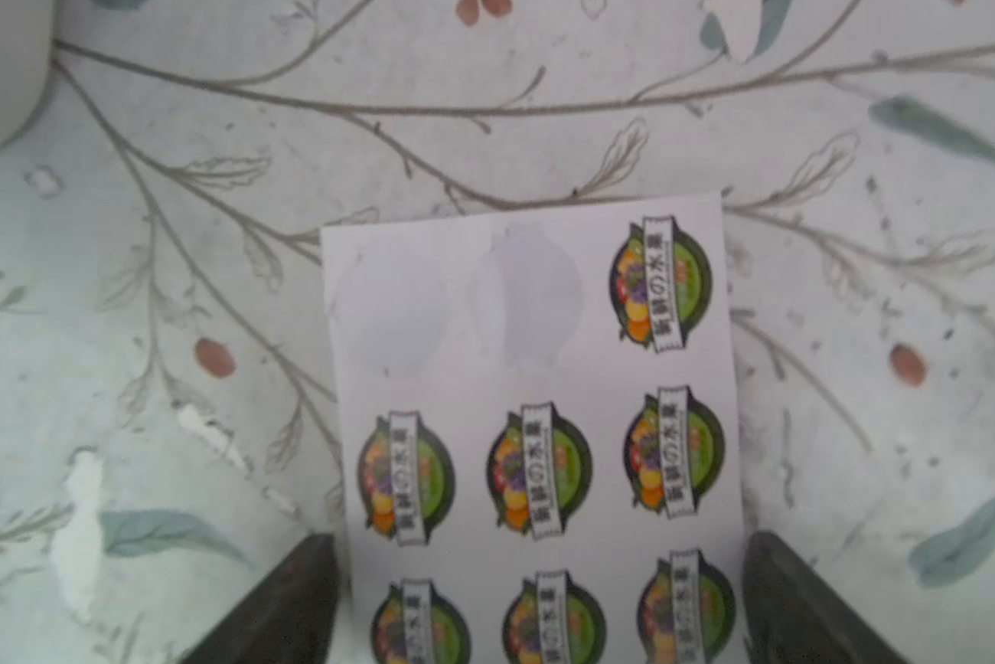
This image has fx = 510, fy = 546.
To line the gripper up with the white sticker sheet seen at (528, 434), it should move 0 cm left and 2 cm up.
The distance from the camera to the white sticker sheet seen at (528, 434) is 9 cm.
